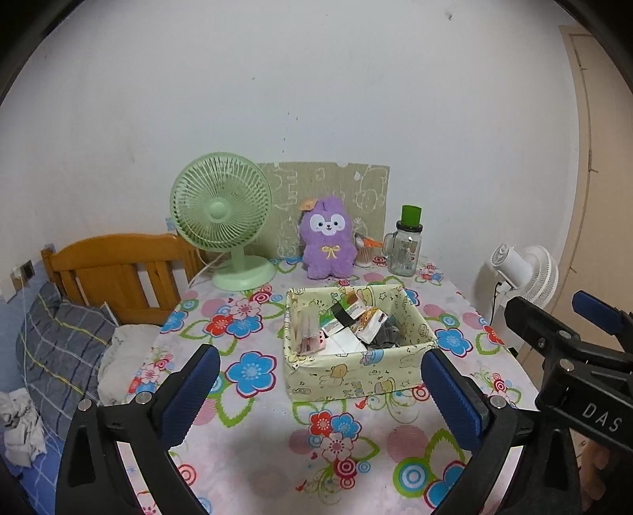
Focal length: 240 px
<question>What is the depth value of the purple plush?</question>
<answer>Depth: 60.8 centimeters.</answer>
<question>Which lies at the greater depth: the green lid or the green desk fan?</question>
<answer>the green lid</answer>
<question>How far does the green desk fan @ (220,203) sit from the cream cartoon-print fabric basket @ (355,374)?</question>
<answer>Estimated: 37.5 centimeters.</answer>
<question>need width of the purple plush</question>
<answer>I'd say 12.5 centimeters.</answer>
<question>The cream cartoon-print fabric basket is how far from the camera?</question>
<answer>It's 27.8 centimeters away.</answer>
